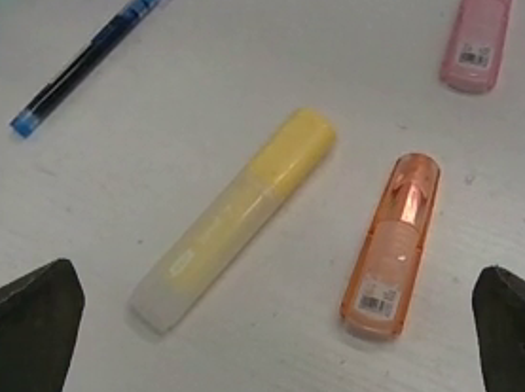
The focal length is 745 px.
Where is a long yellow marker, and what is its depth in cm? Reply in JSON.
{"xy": [232, 220], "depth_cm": 32.2}
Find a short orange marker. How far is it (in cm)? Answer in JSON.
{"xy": [391, 245], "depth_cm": 31.4}
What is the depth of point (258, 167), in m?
0.329
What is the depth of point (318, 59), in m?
0.370
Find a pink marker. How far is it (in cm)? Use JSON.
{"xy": [476, 19], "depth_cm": 35.9}
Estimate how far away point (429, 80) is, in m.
0.360
